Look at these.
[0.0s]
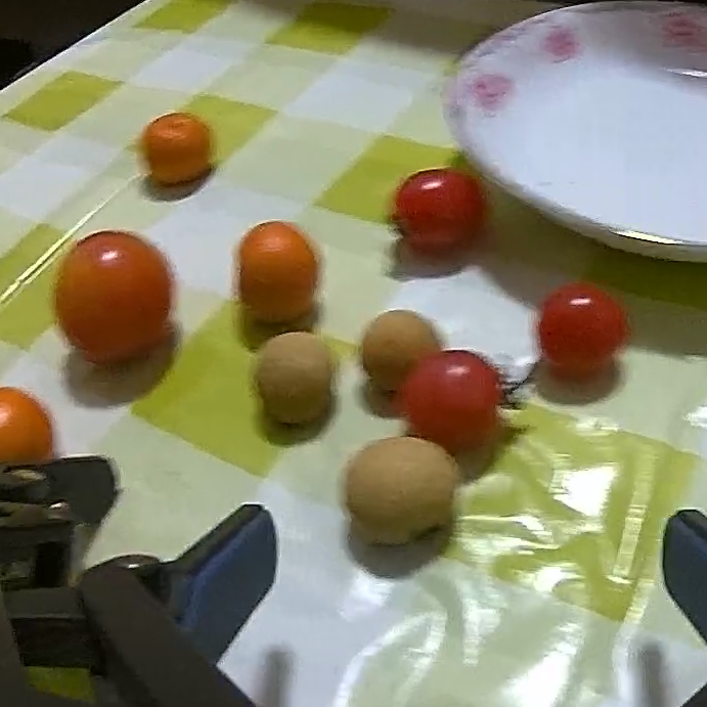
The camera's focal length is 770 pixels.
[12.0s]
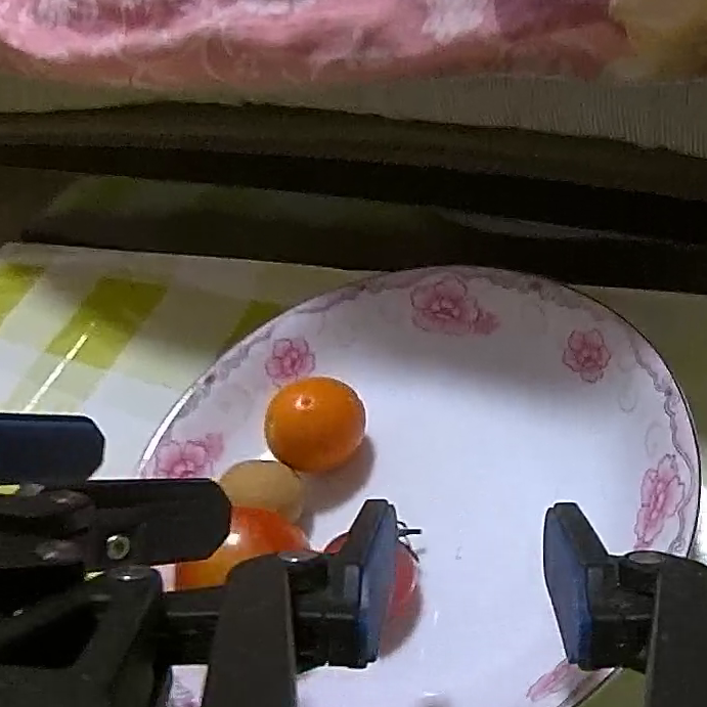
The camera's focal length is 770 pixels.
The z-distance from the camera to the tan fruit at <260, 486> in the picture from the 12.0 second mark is 237 mm.
